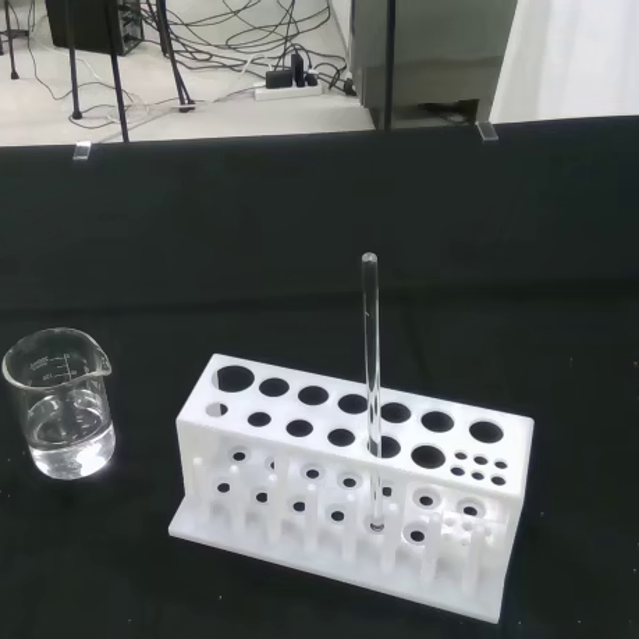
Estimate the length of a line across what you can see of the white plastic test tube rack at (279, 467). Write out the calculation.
Physical size ≈ 22.6 cm
Edge pixels: (179, 449), (517, 521)
Size in pixels = √((517 - 179)² + (521 - 449)²) = 346 px
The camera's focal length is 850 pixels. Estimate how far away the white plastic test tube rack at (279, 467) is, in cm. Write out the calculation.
Distance from the camera = focal length × physical size / size in pixels = 850 × 22.6 / 346 = 55.5 cm
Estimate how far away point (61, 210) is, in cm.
94.4
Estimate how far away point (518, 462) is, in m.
0.533
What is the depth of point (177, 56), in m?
3.115
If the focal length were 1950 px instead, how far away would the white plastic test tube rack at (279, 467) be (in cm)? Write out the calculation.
Distance from the camera = focal length × physical size / size in pixels = 1950 × 22.6 / 346 = 127.4 cm
